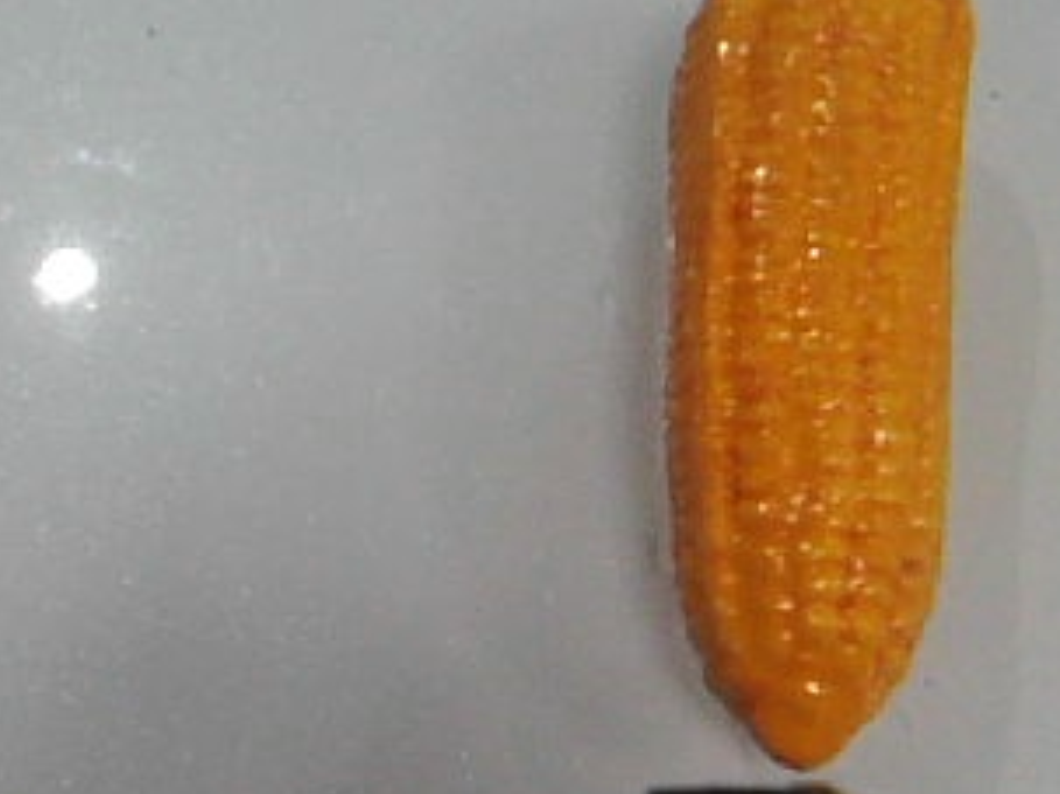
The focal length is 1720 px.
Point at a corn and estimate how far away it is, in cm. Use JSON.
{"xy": [823, 64], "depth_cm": 27.0}
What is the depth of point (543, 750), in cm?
27.7
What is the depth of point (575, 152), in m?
0.319
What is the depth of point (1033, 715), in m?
0.269
